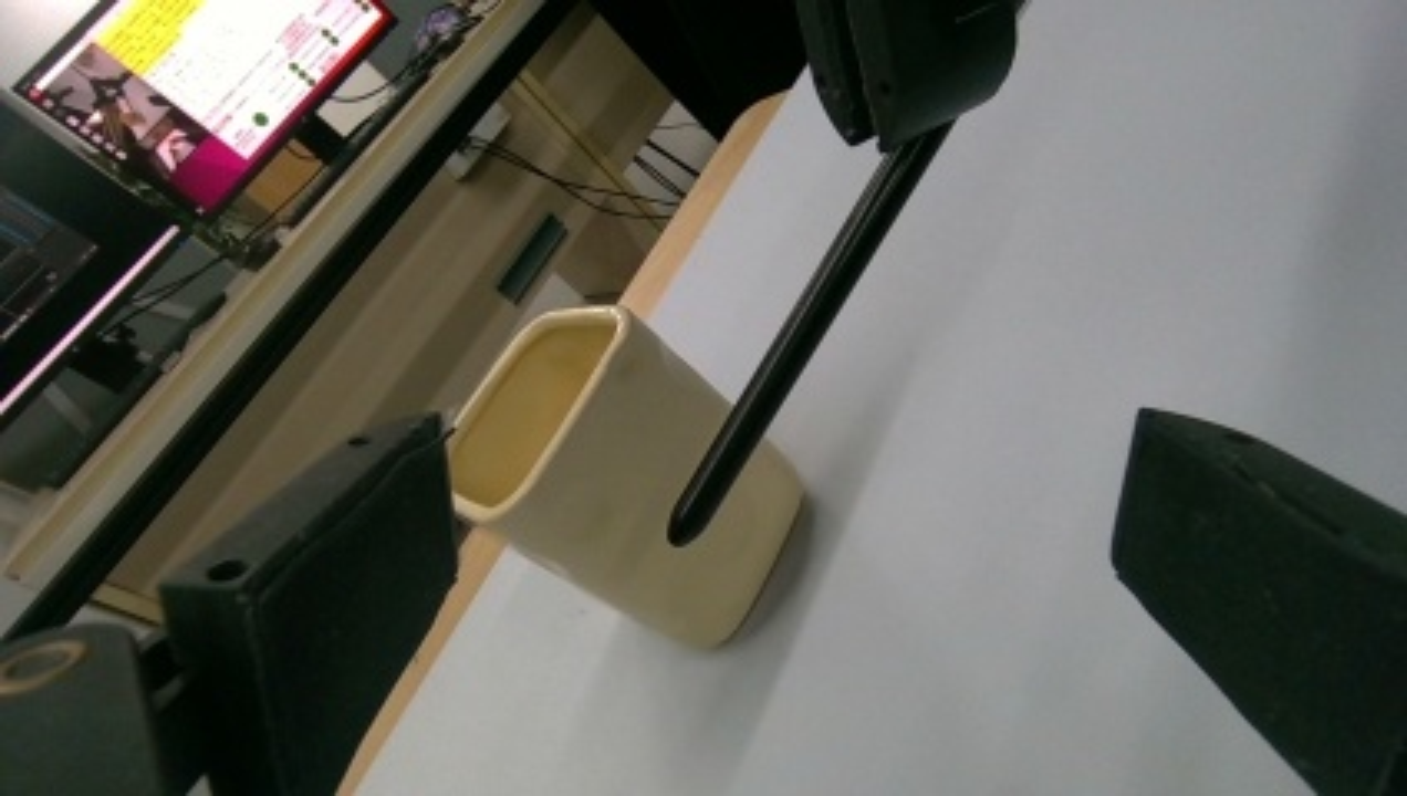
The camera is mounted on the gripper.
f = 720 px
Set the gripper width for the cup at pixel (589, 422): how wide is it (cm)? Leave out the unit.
7.8

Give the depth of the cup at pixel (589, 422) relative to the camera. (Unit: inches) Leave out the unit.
8.4

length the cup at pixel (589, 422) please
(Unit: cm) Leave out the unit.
12.7

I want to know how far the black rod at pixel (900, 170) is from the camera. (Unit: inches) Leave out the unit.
4.9

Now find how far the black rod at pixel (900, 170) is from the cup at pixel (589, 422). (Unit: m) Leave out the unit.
0.123

